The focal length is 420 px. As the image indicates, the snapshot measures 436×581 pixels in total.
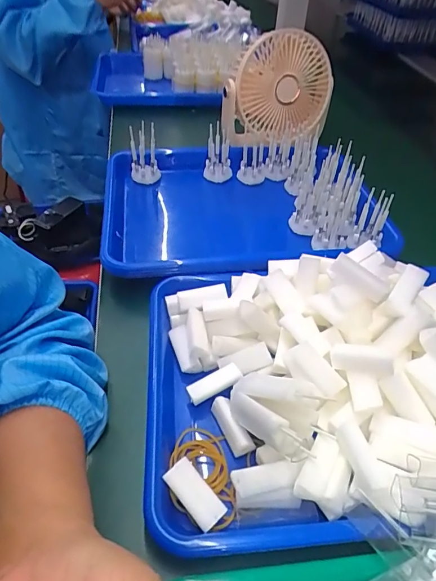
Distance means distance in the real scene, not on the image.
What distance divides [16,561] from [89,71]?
1.056m

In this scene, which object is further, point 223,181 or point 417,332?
point 223,181

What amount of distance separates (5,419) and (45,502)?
74 millimetres

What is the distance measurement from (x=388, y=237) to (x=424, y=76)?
0.812m

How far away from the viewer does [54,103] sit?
41.37 inches

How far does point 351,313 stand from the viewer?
1.097 feet

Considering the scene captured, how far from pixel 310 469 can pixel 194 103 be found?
66.2 centimetres

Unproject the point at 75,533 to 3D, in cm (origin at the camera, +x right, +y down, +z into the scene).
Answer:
(-7.1, 12.1, 21.1)

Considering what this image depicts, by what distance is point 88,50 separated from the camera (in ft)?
3.245

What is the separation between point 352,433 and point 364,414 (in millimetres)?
25

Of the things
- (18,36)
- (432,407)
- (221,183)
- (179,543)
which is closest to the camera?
(179,543)

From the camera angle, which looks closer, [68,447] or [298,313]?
[68,447]

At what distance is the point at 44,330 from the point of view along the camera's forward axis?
334mm

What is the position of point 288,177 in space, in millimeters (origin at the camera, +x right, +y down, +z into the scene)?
(96, -154, 576)

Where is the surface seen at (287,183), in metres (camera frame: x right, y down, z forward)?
(0.094, -0.145, 0.578)

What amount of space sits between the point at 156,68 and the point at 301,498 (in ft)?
2.694

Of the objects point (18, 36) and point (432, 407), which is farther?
point (18, 36)

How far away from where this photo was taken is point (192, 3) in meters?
1.027

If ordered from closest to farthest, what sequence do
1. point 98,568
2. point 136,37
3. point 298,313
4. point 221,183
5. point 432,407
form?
point 98,568 < point 432,407 < point 298,313 < point 221,183 < point 136,37

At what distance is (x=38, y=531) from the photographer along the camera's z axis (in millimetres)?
213

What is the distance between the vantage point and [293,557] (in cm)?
26.0

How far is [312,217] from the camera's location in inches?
19.90

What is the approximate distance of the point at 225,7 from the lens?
107.8cm
